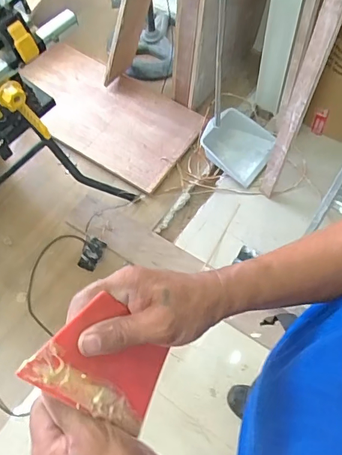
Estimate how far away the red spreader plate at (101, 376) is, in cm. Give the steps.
Opposite edges: (19, 366), (141, 426)
Actual span ≈ 10.8 cm
Span in pixels = √((141 − 19)² + (426 − 366)²) = 136 px
Focal length ≈ 430 px
Distance = focal length × actual span / span in pixels = 430 × 10.8 / 136 = 34.1 cm
